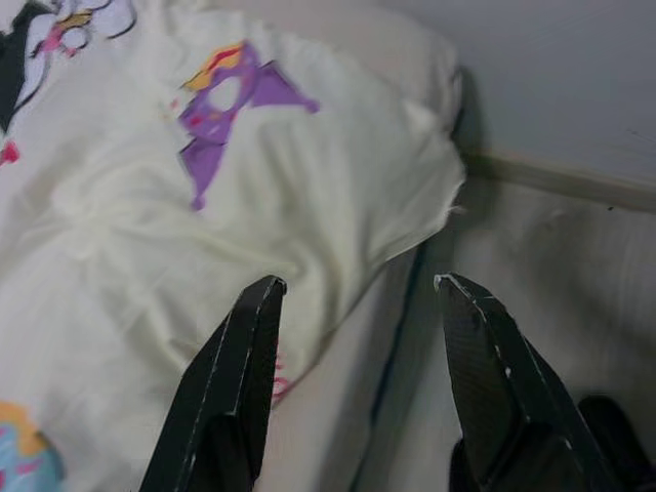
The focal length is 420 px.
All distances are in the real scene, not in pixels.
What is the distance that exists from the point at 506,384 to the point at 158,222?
0.273 meters

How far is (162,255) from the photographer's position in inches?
11.43

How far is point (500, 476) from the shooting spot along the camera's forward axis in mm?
77

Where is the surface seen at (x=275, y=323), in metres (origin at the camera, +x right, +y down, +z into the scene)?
(-0.014, 0.019, 0.105)

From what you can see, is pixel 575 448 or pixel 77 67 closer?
pixel 575 448

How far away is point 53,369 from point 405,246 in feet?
0.844

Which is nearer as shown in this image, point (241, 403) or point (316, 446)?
point (241, 403)

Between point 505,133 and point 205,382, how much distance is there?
2.181 ft

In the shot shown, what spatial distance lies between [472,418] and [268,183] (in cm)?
23.4

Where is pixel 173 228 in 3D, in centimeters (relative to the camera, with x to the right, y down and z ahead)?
(-11.0, -1.3, 29.5)

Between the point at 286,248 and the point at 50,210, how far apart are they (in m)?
0.188

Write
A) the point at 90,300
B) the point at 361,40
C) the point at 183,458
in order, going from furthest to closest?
the point at 361,40 > the point at 90,300 > the point at 183,458

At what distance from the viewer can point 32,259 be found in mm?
312

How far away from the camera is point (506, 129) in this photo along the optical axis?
626 mm

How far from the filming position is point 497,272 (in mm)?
720

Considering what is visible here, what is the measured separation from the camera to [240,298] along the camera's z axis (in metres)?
0.095

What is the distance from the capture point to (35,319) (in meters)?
0.289

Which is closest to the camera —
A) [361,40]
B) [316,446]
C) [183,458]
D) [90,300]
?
[183,458]

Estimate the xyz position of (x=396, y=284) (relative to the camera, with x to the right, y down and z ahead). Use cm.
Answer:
(5.7, 3.3, 36.8)

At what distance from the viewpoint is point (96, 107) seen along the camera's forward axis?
0.339 meters

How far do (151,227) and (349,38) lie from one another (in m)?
0.263

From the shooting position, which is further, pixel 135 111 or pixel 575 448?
pixel 135 111

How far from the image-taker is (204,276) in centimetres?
29.0
